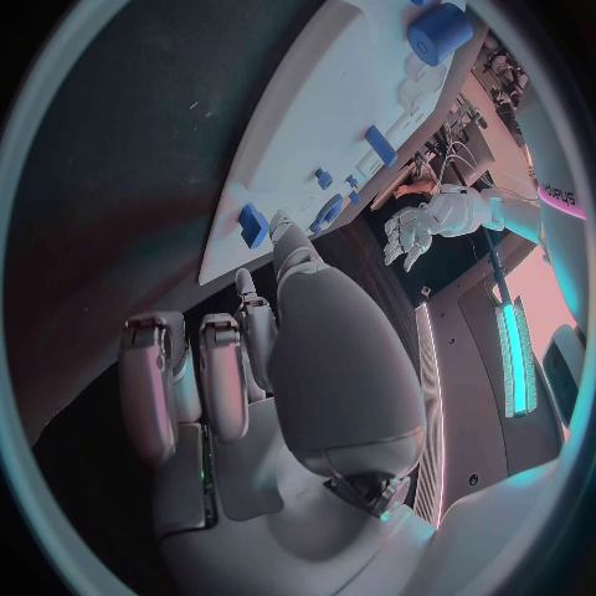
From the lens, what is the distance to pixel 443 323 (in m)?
1.797

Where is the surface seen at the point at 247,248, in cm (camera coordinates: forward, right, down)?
(20.2, -5.7, -4.9)

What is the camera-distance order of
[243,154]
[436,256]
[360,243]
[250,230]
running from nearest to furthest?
[243,154] → [250,230] → [360,243] → [436,256]

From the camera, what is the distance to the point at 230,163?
0.301 ft

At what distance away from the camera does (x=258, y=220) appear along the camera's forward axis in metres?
0.126

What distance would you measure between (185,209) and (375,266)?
2129 mm

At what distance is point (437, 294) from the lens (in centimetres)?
230.7

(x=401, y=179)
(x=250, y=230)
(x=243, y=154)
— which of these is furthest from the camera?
(x=401, y=179)

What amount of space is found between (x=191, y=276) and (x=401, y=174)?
1.913 metres

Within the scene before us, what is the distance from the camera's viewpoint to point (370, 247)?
2.137 meters

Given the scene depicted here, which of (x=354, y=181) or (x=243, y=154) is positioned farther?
(x=354, y=181)

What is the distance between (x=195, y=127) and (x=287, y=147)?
5.6 centimetres

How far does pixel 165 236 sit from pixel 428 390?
2.110 meters

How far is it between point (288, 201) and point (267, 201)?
36 mm

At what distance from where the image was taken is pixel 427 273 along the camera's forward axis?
2.330 m

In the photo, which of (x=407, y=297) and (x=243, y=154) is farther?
(x=407, y=297)

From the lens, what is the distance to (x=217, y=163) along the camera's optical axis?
0.275ft

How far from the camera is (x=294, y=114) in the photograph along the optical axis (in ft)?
0.230

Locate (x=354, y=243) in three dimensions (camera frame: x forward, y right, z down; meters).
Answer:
(1.681, 0.651, -0.460)

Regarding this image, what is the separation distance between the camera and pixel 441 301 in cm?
215.2

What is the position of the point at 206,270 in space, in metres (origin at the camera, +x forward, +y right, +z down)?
(0.162, -0.092, -0.023)

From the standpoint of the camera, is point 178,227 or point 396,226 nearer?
point 178,227

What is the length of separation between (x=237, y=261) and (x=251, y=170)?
0.130 meters
